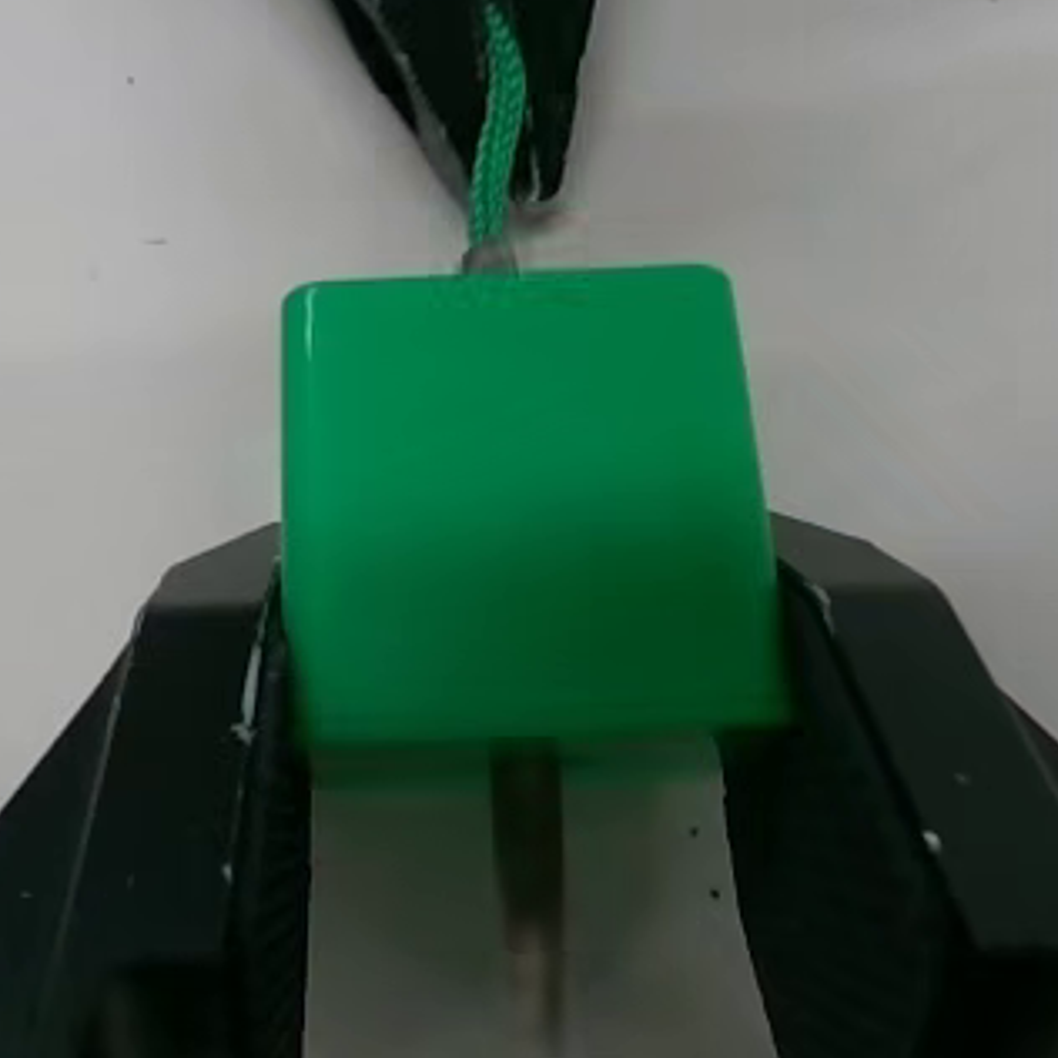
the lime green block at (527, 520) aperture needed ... 1 inch
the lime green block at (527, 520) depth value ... 3 inches
